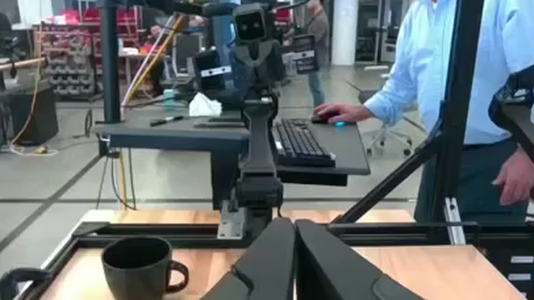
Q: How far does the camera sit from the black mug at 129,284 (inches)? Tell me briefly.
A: The estimated depth of the black mug at 129,284 from the camera is 24.7 inches.
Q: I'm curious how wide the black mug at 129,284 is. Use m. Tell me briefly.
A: Edge to edge, the black mug at 129,284 spans 0.106 metres.
